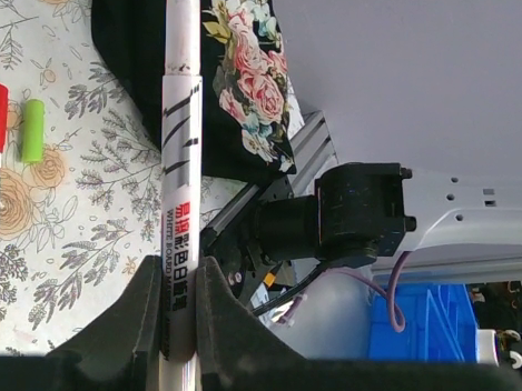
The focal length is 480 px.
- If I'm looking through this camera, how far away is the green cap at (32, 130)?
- approximately 27.7 cm
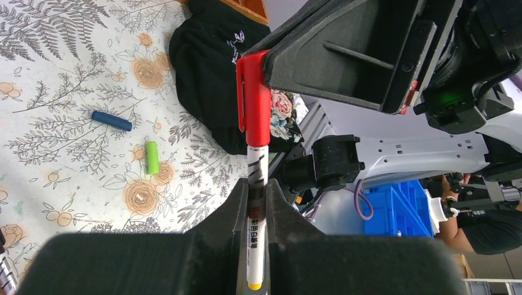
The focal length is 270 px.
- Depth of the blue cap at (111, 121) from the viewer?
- approximately 30.0 cm
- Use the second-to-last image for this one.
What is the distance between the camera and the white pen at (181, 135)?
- approximately 11.5 cm
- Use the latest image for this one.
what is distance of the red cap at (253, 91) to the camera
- approximately 11.1 cm
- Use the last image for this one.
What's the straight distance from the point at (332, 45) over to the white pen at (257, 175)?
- approximately 7.0 cm
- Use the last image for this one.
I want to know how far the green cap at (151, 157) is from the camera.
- approximately 32.4 cm
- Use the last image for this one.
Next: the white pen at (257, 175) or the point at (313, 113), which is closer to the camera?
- the white pen at (257, 175)
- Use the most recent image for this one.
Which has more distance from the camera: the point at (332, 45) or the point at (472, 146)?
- the point at (472, 146)
